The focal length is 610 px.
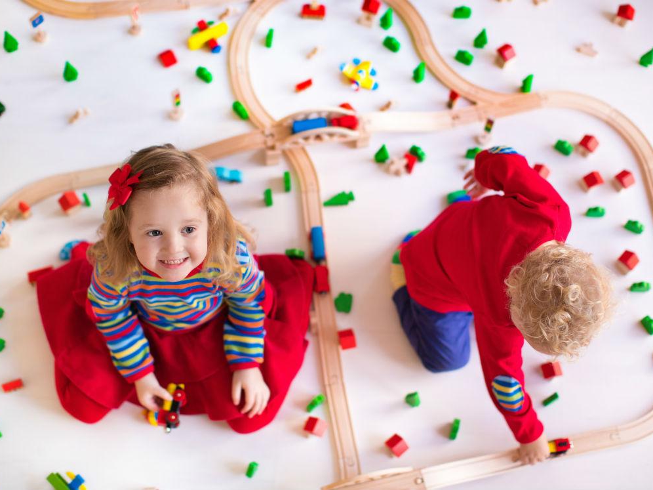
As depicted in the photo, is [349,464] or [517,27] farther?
[517,27]

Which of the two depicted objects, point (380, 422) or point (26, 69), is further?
point (26, 69)

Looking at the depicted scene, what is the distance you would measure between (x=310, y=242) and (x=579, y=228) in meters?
0.59

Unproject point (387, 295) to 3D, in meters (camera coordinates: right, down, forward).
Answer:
(0.13, 0.11, 1.27)

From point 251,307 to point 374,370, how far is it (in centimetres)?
30

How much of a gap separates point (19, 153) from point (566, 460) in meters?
1.29

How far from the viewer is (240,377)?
3.60ft

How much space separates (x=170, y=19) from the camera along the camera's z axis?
4.78 feet

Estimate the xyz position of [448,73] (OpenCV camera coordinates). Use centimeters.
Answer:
(29, -41, 144)

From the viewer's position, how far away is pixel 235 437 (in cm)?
115

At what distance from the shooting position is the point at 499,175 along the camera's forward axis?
1018 millimetres

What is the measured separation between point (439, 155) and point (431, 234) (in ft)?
1.24

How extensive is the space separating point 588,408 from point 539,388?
99 mm

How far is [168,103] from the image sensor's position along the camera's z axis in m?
1.38

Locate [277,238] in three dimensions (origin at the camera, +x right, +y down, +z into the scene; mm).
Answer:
(-105, -14, 1285)

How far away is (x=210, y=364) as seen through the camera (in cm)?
113

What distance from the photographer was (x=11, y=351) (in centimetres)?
118

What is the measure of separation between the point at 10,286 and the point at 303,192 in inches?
24.6

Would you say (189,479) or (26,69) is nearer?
(189,479)

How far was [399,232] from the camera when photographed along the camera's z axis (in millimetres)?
1307

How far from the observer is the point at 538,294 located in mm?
780
